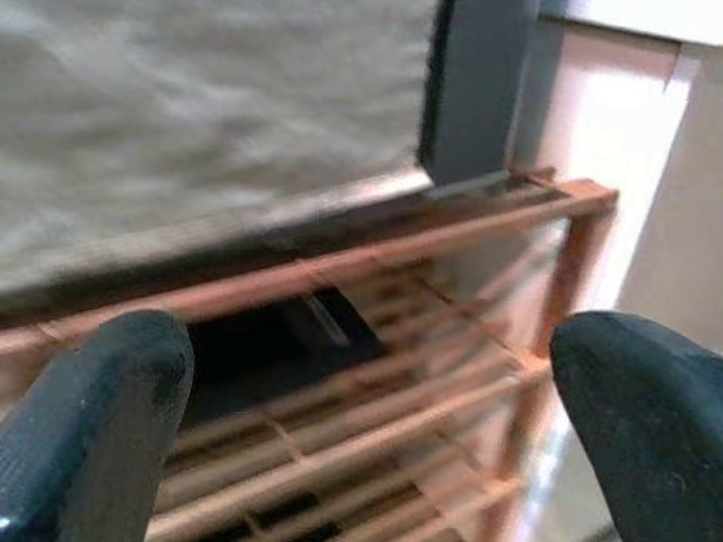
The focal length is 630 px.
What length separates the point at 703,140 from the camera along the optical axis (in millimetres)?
540

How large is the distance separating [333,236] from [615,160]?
27.5 centimetres

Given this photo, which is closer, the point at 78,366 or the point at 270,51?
the point at 78,366

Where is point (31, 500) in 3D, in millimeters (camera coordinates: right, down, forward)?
(-31, 21, 56)

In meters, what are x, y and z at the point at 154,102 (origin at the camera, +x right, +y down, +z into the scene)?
(-0.108, -0.087, 0.321)

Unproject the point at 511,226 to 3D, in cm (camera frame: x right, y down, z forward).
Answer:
(13.0, -3.8, 55.6)

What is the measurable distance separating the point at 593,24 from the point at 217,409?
1.484 feet

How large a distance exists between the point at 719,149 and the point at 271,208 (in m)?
0.405

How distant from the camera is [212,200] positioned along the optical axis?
369 millimetres

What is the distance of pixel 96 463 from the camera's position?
6.5 cm

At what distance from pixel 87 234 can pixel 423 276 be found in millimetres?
515

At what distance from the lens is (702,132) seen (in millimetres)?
533

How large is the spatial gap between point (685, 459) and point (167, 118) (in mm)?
309

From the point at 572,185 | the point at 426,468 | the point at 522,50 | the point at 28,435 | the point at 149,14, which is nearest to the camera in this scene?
the point at 28,435

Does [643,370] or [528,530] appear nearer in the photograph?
[643,370]

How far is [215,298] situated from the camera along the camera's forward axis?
15.94 inches

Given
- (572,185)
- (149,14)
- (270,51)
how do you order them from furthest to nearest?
(572,185)
(270,51)
(149,14)

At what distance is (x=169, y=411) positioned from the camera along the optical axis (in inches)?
3.76

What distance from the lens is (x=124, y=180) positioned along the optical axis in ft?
1.090

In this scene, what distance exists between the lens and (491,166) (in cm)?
53.2

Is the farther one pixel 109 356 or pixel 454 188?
pixel 454 188

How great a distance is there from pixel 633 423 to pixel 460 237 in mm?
439

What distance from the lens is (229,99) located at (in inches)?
13.54
